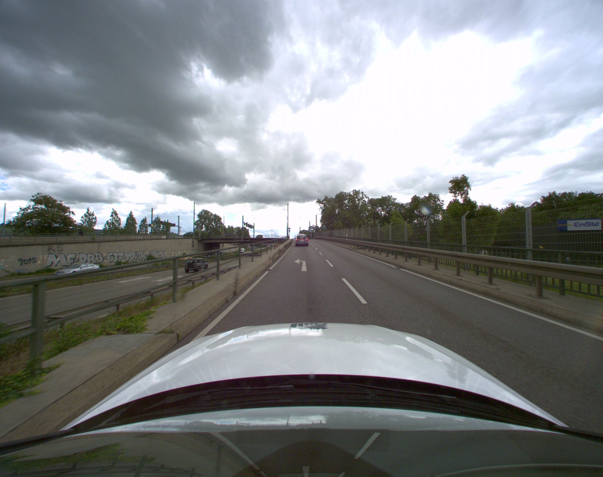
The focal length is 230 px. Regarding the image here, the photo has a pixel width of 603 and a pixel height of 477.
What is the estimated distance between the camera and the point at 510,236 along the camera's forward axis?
6.76 m

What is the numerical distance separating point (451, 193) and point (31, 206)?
60592mm

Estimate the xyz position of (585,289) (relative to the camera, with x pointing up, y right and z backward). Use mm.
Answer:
(-1091, 5915, -4776)

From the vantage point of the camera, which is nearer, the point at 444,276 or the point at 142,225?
the point at 444,276

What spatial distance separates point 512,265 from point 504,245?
174 centimetres

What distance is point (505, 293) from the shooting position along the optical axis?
17.8 feet

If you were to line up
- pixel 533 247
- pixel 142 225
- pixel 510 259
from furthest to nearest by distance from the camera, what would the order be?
pixel 142 225 > pixel 510 259 > pixel 533 247

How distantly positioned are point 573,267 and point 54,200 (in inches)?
2414

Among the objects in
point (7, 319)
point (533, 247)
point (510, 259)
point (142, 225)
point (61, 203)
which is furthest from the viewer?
point (142, 225)

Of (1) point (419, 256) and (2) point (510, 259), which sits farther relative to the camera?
(1) point (419, 256)

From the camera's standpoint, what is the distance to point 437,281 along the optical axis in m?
7.51

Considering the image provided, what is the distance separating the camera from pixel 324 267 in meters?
11.0

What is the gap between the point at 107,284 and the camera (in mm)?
19031

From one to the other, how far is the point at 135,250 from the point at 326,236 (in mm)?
40495

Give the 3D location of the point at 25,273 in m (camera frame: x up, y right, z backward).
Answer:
(-4.32, -34.09, -27.42)

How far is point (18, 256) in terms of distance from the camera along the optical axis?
27.0m

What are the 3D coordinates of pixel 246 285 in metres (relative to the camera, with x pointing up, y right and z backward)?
(-1.53, -1.89, -7.17)

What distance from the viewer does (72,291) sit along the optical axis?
16.2 m

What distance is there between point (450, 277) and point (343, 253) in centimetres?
1168

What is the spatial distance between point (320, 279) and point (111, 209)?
67867mm

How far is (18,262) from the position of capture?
26.9 metres

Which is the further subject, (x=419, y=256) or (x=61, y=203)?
(x=61, y=203)

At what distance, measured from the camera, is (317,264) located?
12526 millimetres
